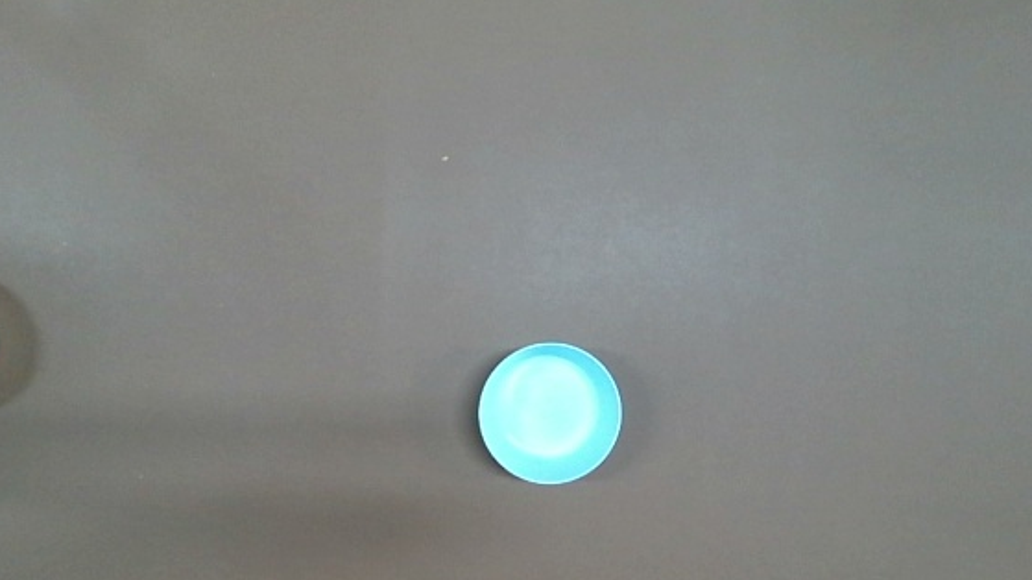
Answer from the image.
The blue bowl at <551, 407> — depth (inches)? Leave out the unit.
25
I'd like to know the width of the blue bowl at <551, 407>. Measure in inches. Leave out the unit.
5
